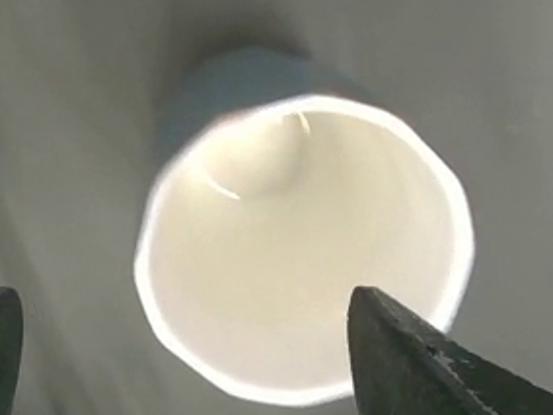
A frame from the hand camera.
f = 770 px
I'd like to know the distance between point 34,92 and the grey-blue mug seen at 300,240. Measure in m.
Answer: The distance is about 0.111 metres.
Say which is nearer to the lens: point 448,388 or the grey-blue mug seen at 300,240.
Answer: Point 448,388, it seems.
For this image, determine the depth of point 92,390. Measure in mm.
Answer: I'd say 321 millimetres.
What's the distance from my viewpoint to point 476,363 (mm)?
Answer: Close to 107 millimetres.
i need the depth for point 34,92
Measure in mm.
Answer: I'd estimate 272 millimetres.
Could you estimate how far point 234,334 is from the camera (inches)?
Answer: The camera is 8.2 inches from point 234,334.
